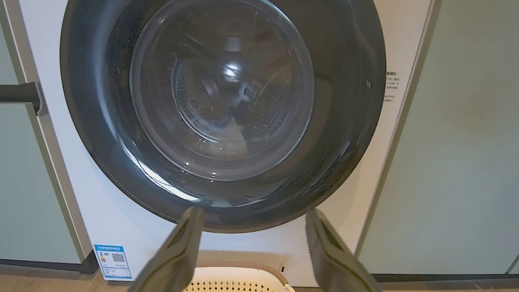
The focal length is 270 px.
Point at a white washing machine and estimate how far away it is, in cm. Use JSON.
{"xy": [218, 97], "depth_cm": 45.1}
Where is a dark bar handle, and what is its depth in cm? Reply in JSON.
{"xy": [25, 93], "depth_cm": 43.4}
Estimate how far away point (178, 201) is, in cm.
49.9
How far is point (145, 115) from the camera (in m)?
0.46
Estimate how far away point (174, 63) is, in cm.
42.5
